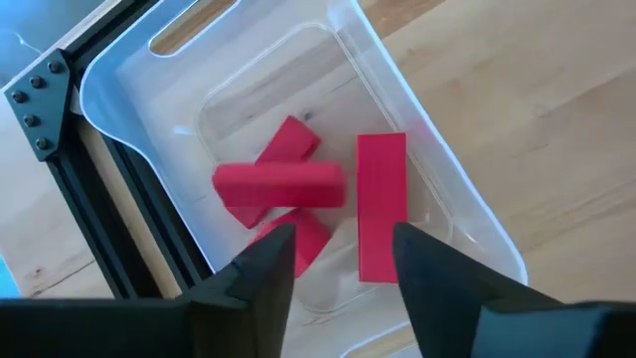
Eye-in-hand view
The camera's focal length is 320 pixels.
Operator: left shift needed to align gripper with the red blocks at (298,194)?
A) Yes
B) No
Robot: A) Yes
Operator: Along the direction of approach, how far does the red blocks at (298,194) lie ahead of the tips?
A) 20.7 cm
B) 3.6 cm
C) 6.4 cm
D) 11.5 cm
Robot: C) 6.4 cm
